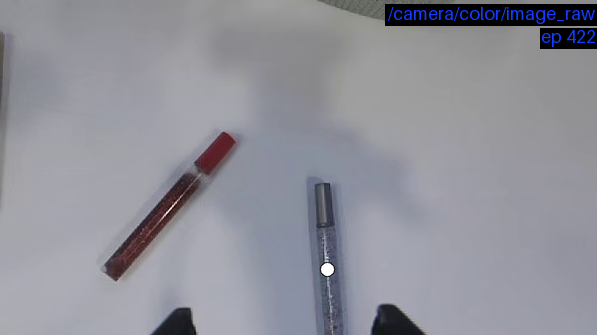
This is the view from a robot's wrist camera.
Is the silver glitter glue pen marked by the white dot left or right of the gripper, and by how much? Right by 1.4 inches
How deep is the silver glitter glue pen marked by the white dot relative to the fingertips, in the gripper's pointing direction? About 8.1 inches
